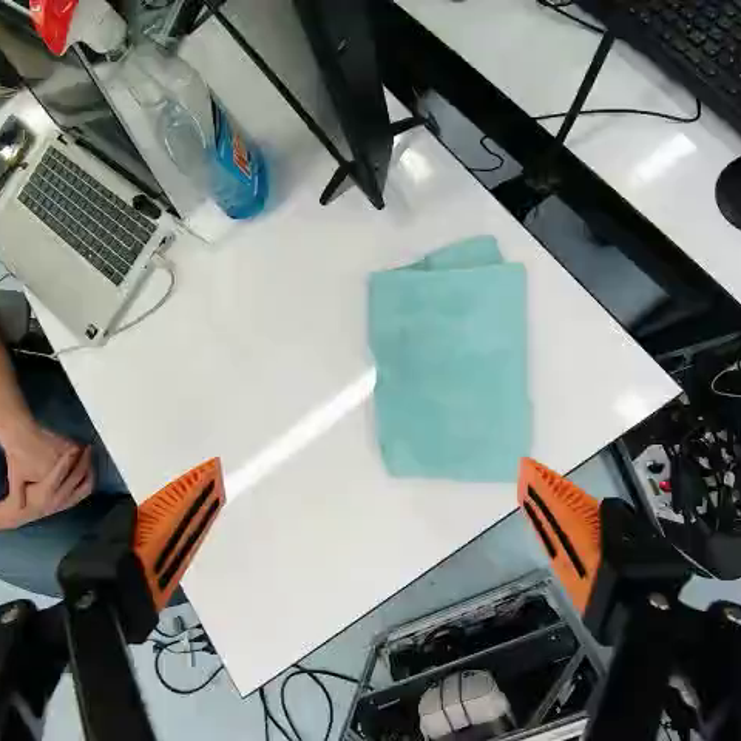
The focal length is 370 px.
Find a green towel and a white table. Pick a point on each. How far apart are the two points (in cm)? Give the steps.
Green towel: at (451, 372), depth: about 40.3 cm
White table: at (266, 331), depth: about 48.2 cm
Offset across the image: about 23.0 cm
Depth offset = 48.2 - 40.3 = 7.9 cm
Straight-line distance = sqrt(offset across the image^2 + depth offset^2) = sqrt(23.0^2 + 7.9^2) = 24.3 cm
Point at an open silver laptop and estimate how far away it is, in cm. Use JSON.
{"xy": [90, 224], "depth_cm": 54.9}
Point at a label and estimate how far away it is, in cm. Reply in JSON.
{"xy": [230, 142], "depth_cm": 41.7}
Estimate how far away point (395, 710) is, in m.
0.811
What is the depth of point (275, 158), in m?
0.502
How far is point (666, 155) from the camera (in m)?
0.387
